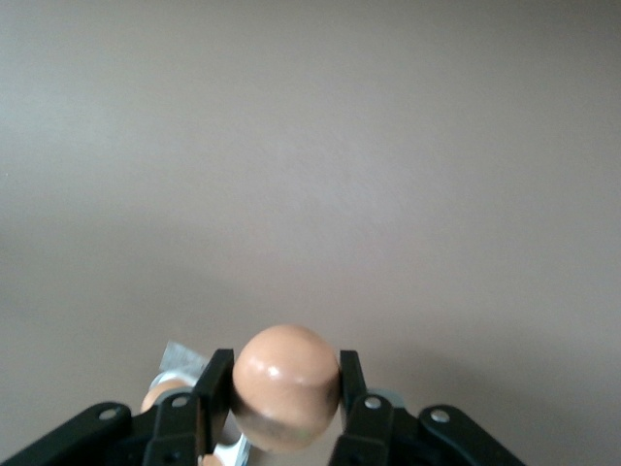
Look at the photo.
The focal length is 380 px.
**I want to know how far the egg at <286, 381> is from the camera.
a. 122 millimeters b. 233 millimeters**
a

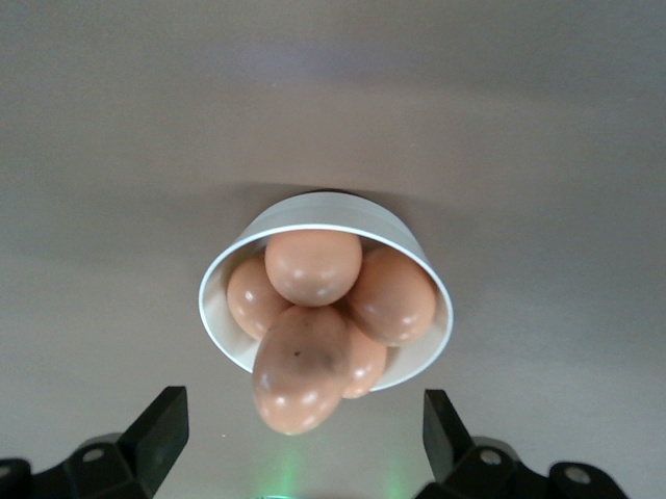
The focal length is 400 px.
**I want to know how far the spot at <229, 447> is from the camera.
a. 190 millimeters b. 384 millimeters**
b

